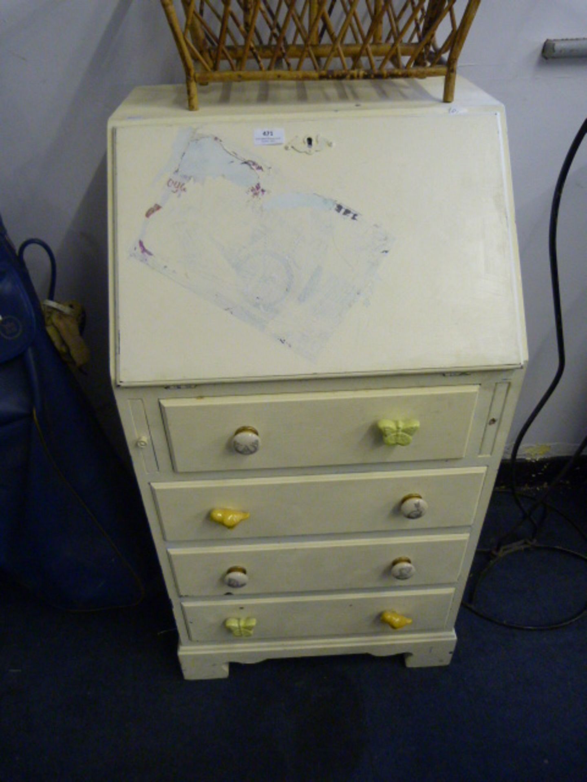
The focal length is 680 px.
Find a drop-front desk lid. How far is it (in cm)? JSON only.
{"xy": [312, 232], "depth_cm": 93.8}
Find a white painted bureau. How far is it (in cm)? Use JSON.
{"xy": [314, 356], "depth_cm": 91.4}
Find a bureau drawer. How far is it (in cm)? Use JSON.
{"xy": [318, 504], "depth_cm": 106.4}
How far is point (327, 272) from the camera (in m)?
0.93
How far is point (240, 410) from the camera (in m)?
0.94
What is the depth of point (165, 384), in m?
0.91
